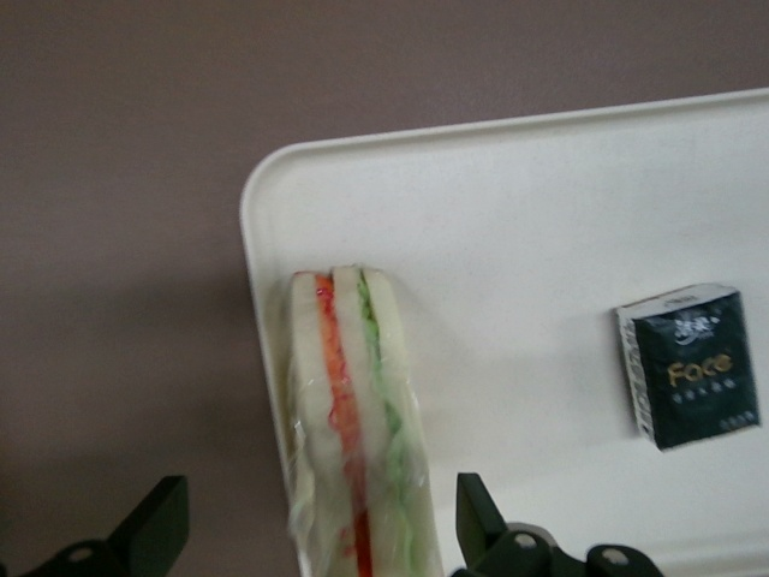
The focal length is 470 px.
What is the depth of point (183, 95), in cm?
23.0
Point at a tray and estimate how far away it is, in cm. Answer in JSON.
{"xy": [511, 228], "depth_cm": 24.3}
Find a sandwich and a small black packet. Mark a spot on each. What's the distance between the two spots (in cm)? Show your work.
Sandwich: at (362, 504), depth ≈ 17.3 cm
Small black packet: at (685, 337), depth ≈ 22.6 cm
Gap in the image plane ≈ 16.5 cm
Depth gap = 22.6 - 17.3 = 5.3 cm
Distance = sqrt(gap in the image plane^2 + depth gap^2) = sqrt(16.5^2 + 5.3^2) = 17.3 cm
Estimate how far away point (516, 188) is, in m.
0.240
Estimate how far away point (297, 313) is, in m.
0.220
